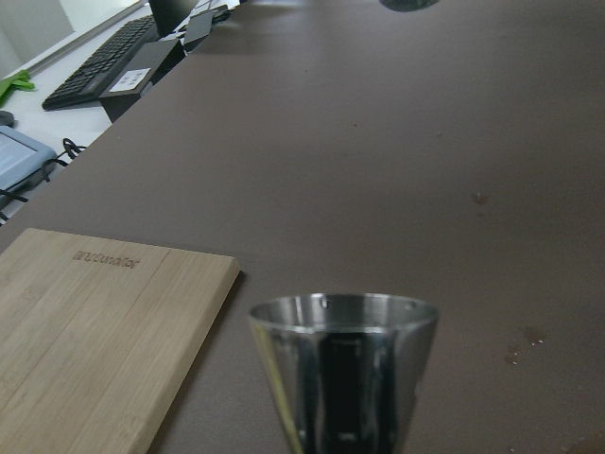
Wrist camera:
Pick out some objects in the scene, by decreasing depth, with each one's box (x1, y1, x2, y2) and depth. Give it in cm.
1. green object: [0, 70, 35, 106]; 105.5 cm
2. black box: [183, 9, 216, 52]; 98.9 cm
3. black keyboard: [43, 16, 160, 110]; 96.3 cm
4. black computer mouse: [0, 111, 14, 127]; 89.5 cm
5. black box: [99, 40, 185, 122]; 84.7 cm
6. light blue device: [0, 126, 57, 191]; 74.0 cm
7. wooden cutting board: [0, 229, 238, 454]; 32.8 cm

